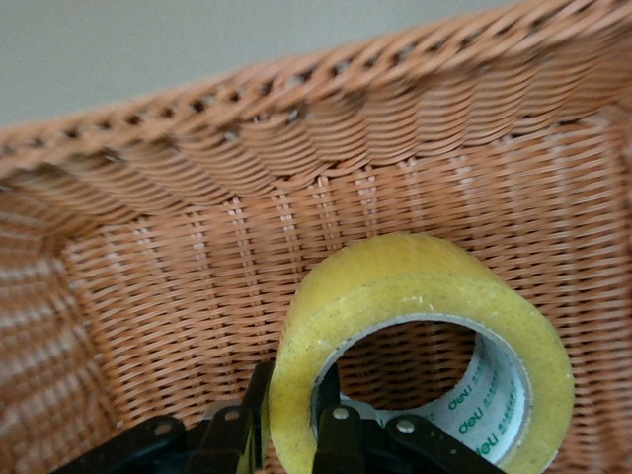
**what is distance of the point at (338, 385) to the camera
a) 24.0 cm b) 39.8 cm c) 14.4 cm**
c) 14.4 cm

**what is distance of the point at (409, 285) to the camera
a) 111.6 cm b) 25.4 cm c) 53.2 cm d) 12.1 cm**
d) 12.1 cm

**what is distance of the point at (308, 338) to the camera
a) 6.1 cm b) 12.7 cm c) 26.4 cm d) 54.9 cm**
b) 12.7 cm

**what is distance of the point at (131, 313) to the camera
a) 39.5 cm b) 10.1 cm c) 19.9 cm**
c) 19.9 cm

**what is distance of the point at (238, 34) to the camera
a) 39.8 cm b) 189.6 cm c) 86.8 cm d) 18.2 cm**
d) 18.2 cm

**what is distance of the point at (318, 295) to the camera
a) 2.9 cm b) 6.2 cm c) 13.5 cm d) 29.3 cm**
c) 13.5 cm

